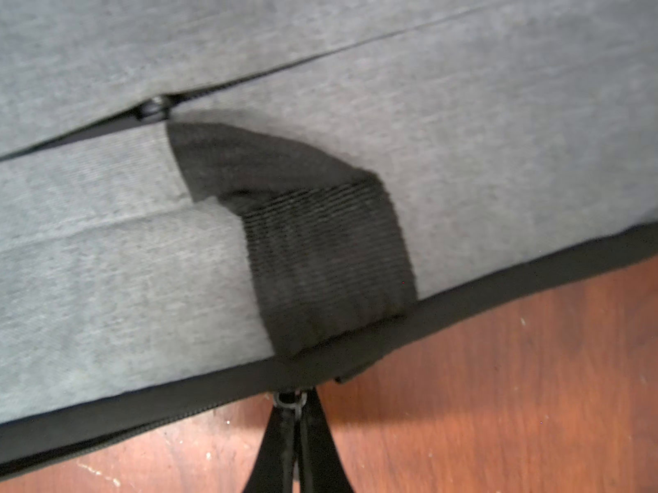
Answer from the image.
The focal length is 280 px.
Is it the case that the point at (22, 64) lies farther from the camera than the point at (368, 376)? Format: JSON
=> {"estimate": false}
Does the point at (202, 44) appear closer to the camera than the point at (524, 393) in this picture? Format: JSON
=> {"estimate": true}
I'm wondering how far the point at (368, 376) is from the point at (524, 393). (in cm) Format: JSON
=> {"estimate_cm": 6}
I'm wondering how far the point at (445, 446) is from the point at (22, 64). (in cm) Format: JSON
=> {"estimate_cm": 18}
Relative to the camera, is the point at (63, 155) nearer than the point at (482, 452)? Format: JSON
=> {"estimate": true}
Need depth of the point at (445, 446) from the camera. (in cm) Format: JSON
=> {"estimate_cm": 12}
Give the 3D distance separating the point at (63, 155) and the point at (482, 452). (in cm) Format: JSON
=> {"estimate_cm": 18}
